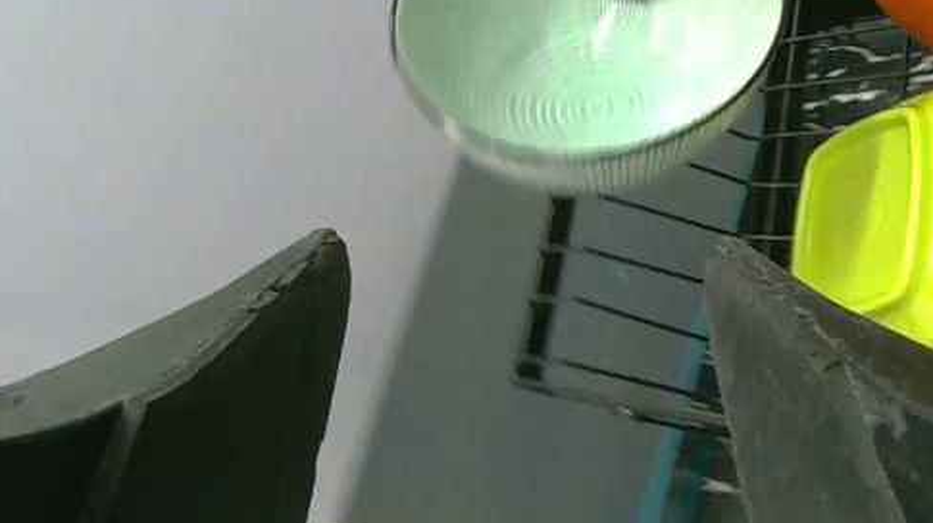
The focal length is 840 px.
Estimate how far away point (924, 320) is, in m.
0.210
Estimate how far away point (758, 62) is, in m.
0.230
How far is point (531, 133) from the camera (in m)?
0.252
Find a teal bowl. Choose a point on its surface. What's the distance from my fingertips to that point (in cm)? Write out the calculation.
Where the fingertips would meet: pixel (523, 245), depth ≈ 14.9 cm
Teal bowl: pixel (578, 79), depth ≈ 27.1 cm
Ahead = object depth − fingertip depth = 27.1 − 14.9 = 12.2 cm
Right of the fingertips ≈ 1.6 cm
Down from the fingertips ≈ -3.9 cm
Total distance = √(ahead² + right² + down²) = √(12.2² + 1.6² + (-3.9)²) = 12.9 cm
